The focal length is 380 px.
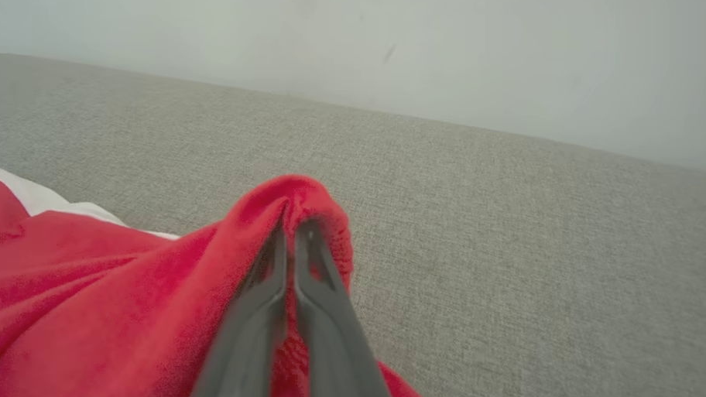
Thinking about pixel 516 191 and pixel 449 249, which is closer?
pixel 449 249

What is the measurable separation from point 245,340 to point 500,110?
44.6 cm

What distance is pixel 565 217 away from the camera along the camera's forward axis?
0.226m

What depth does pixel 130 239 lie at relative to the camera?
171 mm

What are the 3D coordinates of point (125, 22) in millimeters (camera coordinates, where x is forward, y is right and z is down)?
(491, -306, -239)

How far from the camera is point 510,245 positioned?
0.203 meters

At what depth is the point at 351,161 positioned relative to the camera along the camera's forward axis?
0.833ft

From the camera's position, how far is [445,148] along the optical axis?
0.932ft

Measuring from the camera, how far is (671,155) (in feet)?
1.430

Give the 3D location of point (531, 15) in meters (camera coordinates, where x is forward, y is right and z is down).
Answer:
(0.397, 0.170, -0.176)

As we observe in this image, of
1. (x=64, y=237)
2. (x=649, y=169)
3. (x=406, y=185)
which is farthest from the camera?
(x=649, y=169)

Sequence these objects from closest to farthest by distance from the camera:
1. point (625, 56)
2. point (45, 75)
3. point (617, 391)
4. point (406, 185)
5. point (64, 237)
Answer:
point (617, 391) → point (64, 237) → point (406, 185) → point (45, 75) → point (625, 56)

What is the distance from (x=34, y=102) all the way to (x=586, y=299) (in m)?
0.401

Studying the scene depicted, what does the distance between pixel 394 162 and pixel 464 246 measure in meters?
0.080

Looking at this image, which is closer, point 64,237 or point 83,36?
point 64,237

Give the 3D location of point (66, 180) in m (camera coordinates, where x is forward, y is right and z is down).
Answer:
(0.211, -0.173, -0.012)

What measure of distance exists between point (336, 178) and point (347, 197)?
2.0 cm

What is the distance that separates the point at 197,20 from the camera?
0.473 meters

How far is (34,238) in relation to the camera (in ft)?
0.546

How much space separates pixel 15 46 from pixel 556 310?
0.774 meters

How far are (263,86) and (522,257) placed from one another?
0.407 m

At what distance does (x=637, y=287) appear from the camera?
0.620 ft
